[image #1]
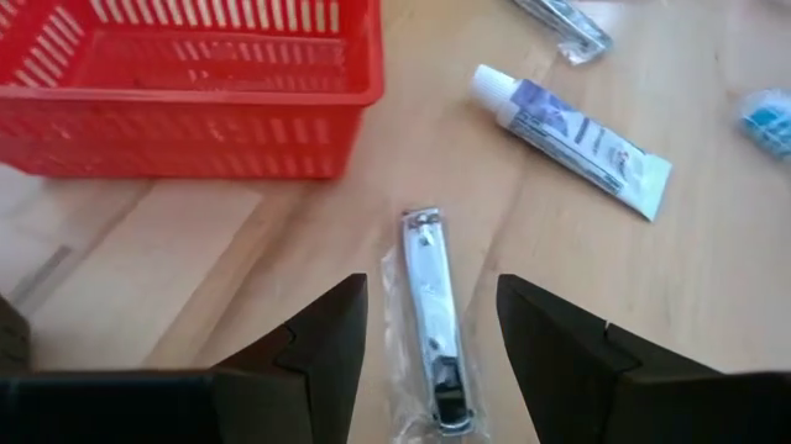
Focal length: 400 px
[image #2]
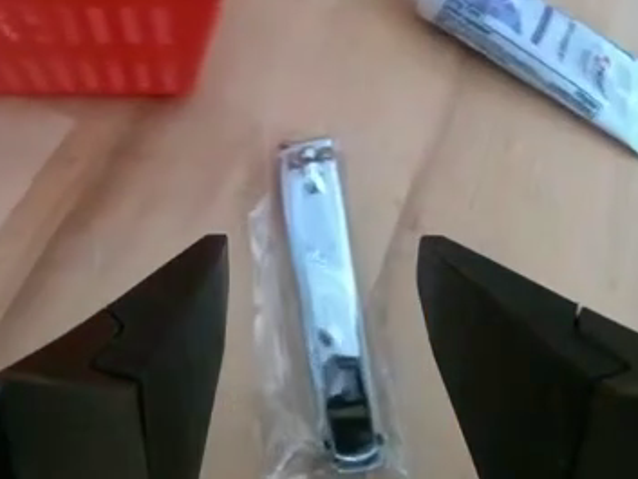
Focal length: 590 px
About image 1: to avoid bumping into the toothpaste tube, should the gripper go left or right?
Left.

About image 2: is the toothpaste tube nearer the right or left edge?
Right.

